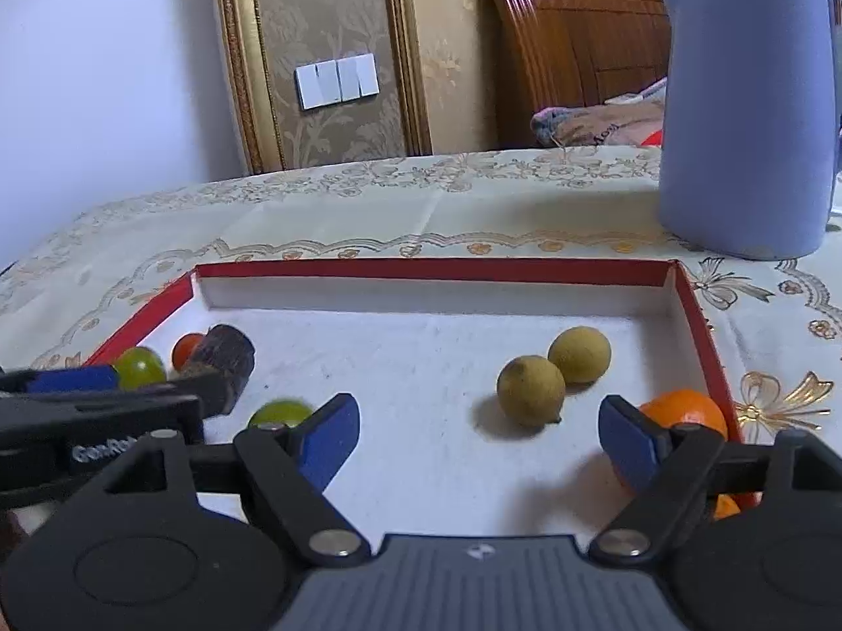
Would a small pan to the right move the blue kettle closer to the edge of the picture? No.
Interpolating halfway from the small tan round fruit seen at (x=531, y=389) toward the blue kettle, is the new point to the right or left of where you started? Right.
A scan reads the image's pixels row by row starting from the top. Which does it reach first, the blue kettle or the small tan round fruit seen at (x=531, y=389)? The blue kettle.
